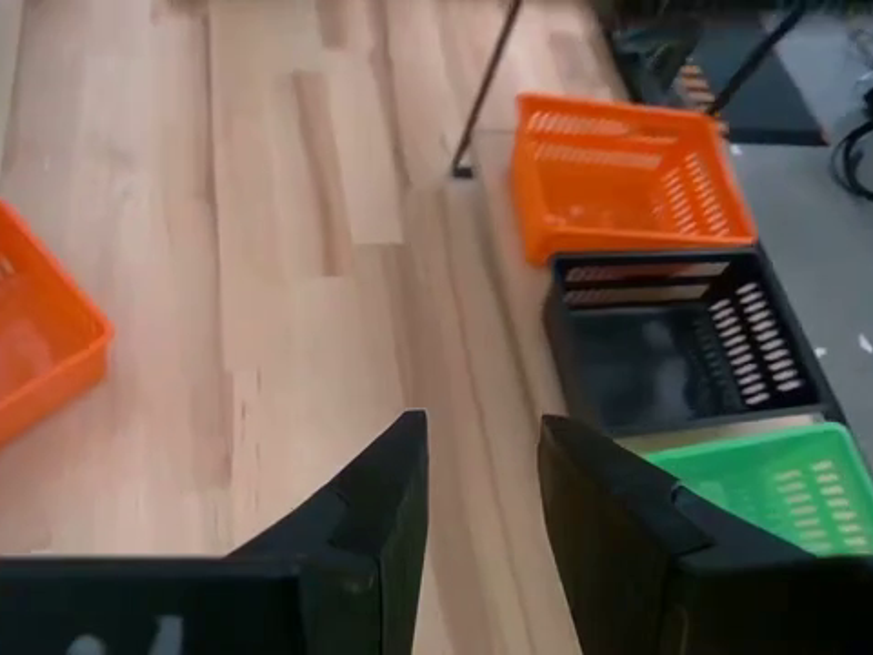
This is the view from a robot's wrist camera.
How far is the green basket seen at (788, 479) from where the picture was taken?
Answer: 0.356 m
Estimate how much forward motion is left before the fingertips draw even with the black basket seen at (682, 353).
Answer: 0.283 m
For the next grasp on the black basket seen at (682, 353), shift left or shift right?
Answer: right
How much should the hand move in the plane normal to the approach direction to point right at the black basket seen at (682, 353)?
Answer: right: 0.160 m and down: 0.103 m
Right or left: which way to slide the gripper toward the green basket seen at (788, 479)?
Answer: right
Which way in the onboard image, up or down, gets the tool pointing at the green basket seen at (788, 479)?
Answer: down
